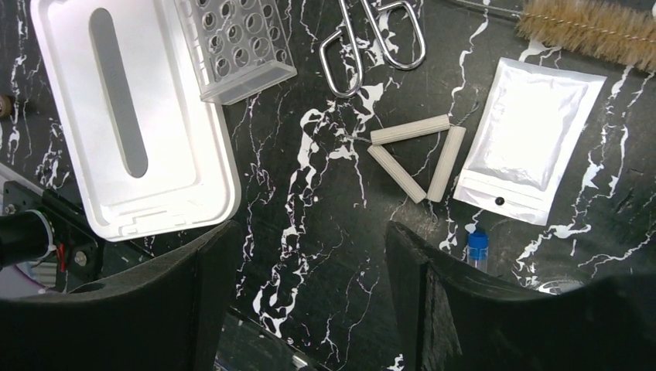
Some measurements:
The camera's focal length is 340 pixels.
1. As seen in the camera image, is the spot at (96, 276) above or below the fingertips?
The spot at (96, 276) appears below the fingertips in the camera image.
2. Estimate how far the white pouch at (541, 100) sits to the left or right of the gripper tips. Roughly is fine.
For the white pouch at (541, 100): 14 centimetres to the right.
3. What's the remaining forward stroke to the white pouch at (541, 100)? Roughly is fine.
Roughly 9 centimetres.
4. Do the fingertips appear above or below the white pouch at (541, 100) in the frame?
The fingertips appear below the white pouch at (541, 100) in the frame.
